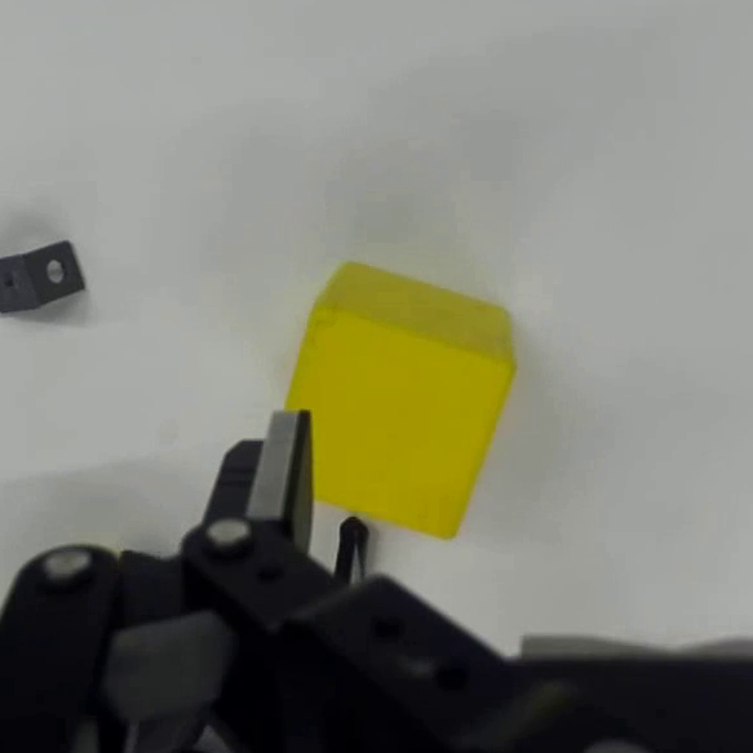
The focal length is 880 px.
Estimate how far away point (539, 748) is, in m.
0.07
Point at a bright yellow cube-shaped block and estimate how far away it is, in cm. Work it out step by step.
Location: (402, 379)
Edge pixels: (296, 367), (494, 429)
Size in pixels = √((494 − 296)² + (429 − 367)²) = 207 px
Real size ≈ 4.9 cm
Distance from the camera = focal length × real size / size in pixels = 880 × 4.9 / 207 = 20.8 cm
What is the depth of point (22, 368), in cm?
27.1
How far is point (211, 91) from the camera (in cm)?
24.2
